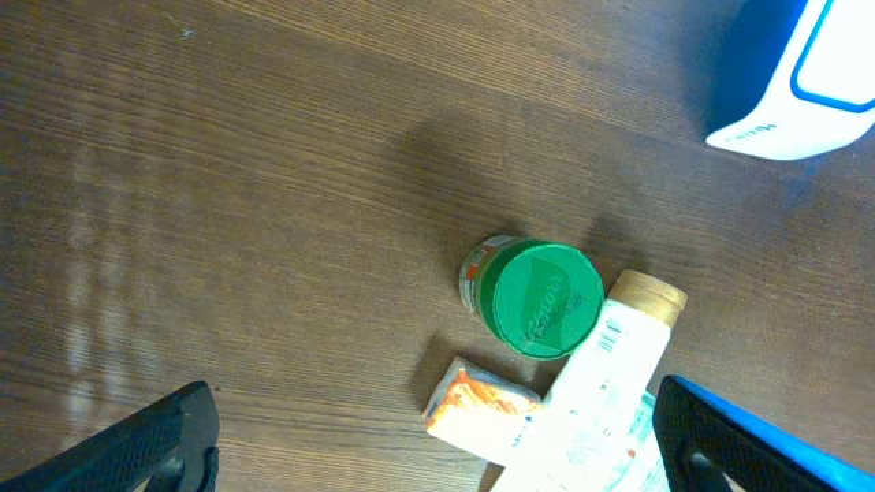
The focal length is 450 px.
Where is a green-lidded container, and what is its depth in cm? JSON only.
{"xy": [529, 280], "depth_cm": 24.2}
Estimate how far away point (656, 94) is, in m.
0.345
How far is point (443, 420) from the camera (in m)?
0.300
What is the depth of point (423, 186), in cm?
31.5
